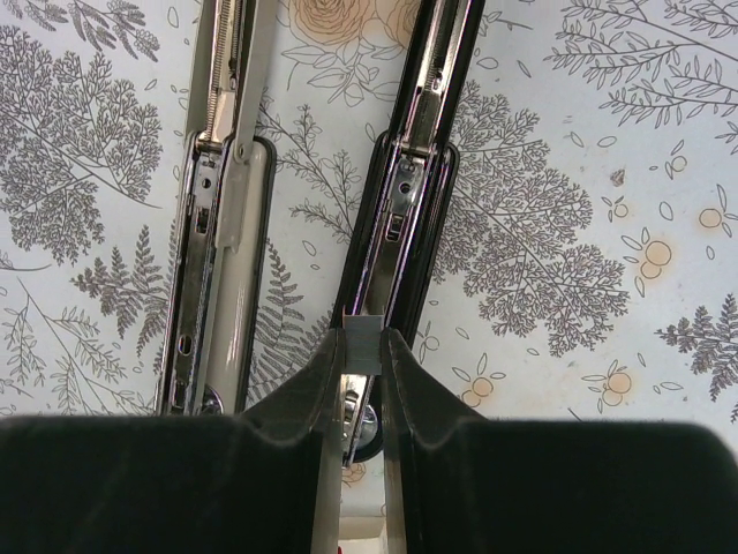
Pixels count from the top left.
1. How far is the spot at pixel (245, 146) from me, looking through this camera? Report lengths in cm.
about 18.9 cm
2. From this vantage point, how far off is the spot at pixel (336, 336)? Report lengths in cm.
about 13.5 cm
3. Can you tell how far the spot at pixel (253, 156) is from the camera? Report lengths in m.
about 0.199 m
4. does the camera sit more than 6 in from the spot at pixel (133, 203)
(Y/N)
Y
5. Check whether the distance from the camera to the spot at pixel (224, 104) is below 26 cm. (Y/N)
Y
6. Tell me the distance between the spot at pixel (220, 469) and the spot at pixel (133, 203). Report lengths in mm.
about 223 mm
